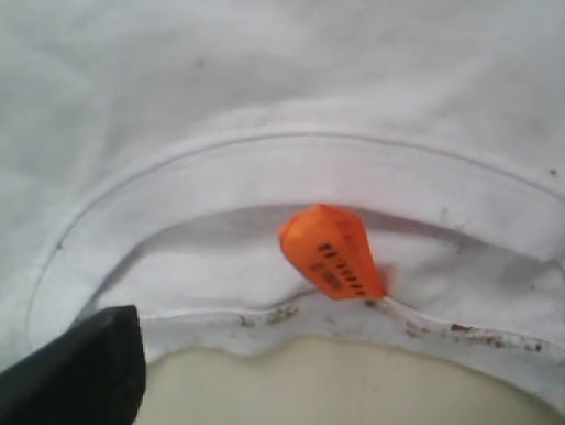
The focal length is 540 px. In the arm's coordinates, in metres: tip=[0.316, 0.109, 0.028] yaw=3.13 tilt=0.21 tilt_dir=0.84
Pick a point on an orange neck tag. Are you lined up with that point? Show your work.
Orange neck tag: at (331, 252)
Spot straight below the gripper: (371, 261)
Gap right in the picture ≈ -0.009 m
Gap up in the picture ≈ 0.010 m
Picture right, in the arm's axes = (cos(yaw), sin(yaw)) = (cos(3.13), sin(3.13)) = (-1.000, 0.012)
Picture up, in the arm's axes = (-sin(yaw), cos(yaw)) = (-0.012, -1.000)
Move = gap right * picture right + gap up * picture up = -0.009 * (-1.000, 0.012) + 0.010 * (-0.012, -1.000) = (0.009, -0.010) m
Target = tip + move = (0.316, 0.109) + (0.009, -0.010) = (0.325, 0.099) m
Length of the move = sqrt(0.009^2 + (-0.010)^2) = 0.013 m
Lined up (within 0.02 m)? 0.013 < 0.02, so yes
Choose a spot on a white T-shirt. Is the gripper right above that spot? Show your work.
White T-shirt: at (352, 66)
Spot straight below the gripper: (371, 261)
Gap right in the picture ≈ -0.009 m
Gap up in the picture ≈ 0.046 m
Picture right, in the arm's axes = (cos(yaw), sin(yaw)) = (cos(3.13), sin(3.13)) = (-1.000, 0.012)
Picture up, in the arm's axes = (-sin(yaw), cos(yaw)) = (-0.012, -1.000)
Move = gap right * picture right + gap up * picture up = -0.009 * (-1.000, 0.012) + 0.046 * (-0.012, -1.000) = (0.008, -0.046) m
Target = tip + move = (0.316, 0.109) + (0.008, -0.046) = (0.324, 0.063) m
Length of the move = sqrt(0.008^2 + (-0.046)^2) = 0.047 m
Lined up (within 0.02 m)? 0.047 >= 0.02, so no
